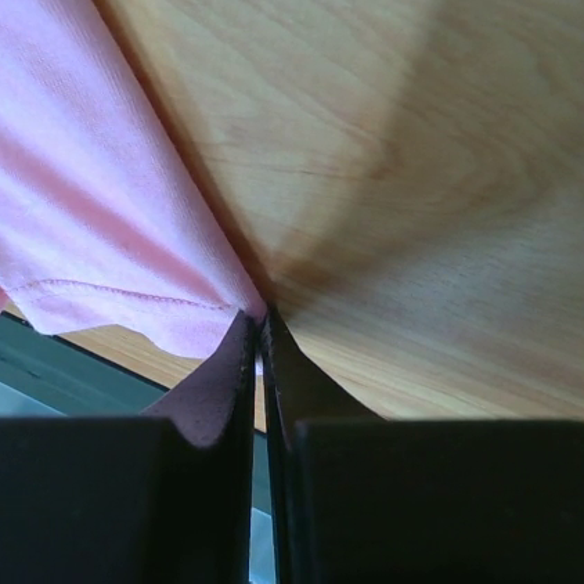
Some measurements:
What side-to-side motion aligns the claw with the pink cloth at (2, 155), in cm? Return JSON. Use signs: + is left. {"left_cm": 6.0}
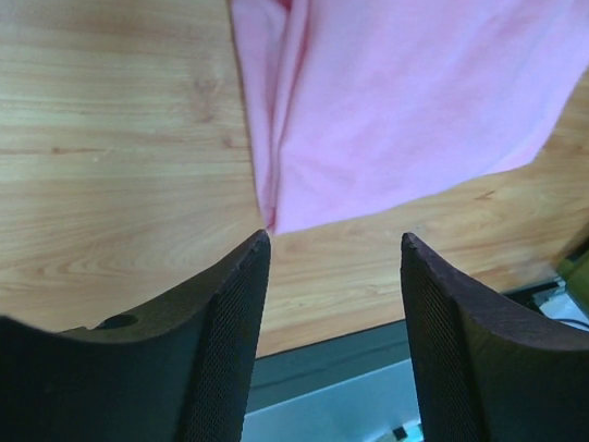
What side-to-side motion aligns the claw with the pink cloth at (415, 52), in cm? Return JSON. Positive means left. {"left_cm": -3.9}
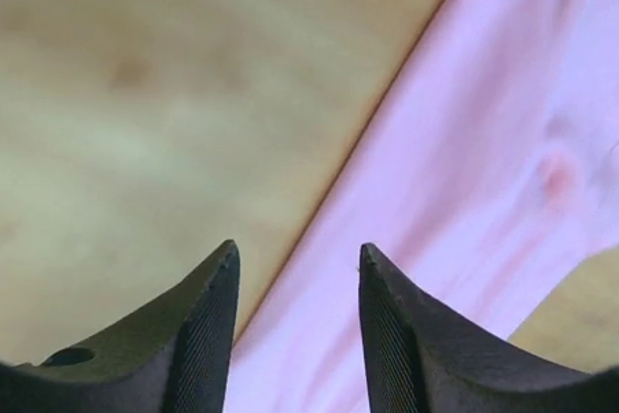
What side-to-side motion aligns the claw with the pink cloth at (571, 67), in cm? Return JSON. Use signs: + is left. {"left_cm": -11.7}
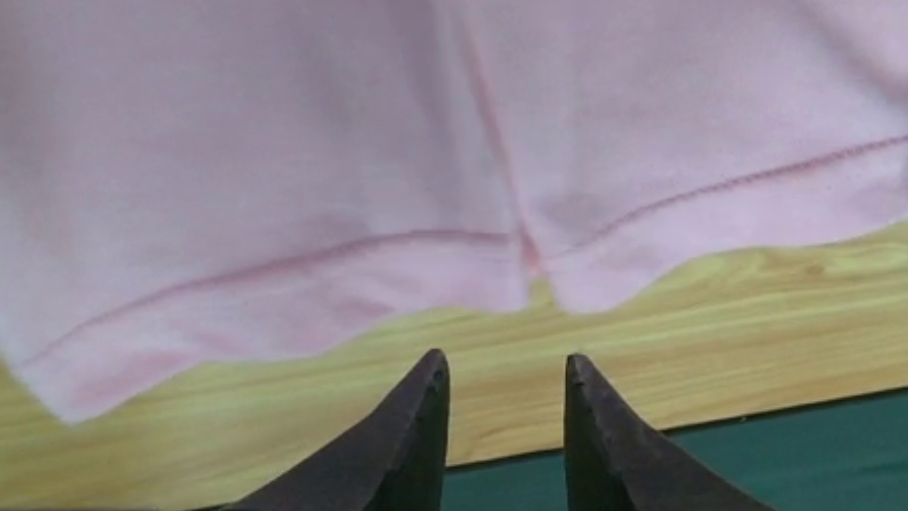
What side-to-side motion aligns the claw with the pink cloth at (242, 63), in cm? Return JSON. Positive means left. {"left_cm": 4.7}
